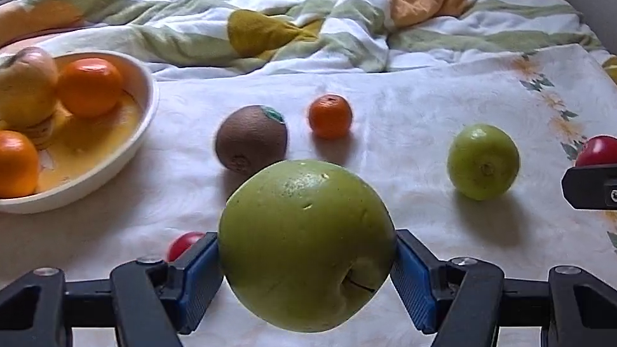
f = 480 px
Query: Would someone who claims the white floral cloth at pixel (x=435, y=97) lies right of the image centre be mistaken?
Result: no
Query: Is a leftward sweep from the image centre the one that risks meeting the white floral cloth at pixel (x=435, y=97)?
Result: no
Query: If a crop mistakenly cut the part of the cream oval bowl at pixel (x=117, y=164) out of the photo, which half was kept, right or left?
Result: right
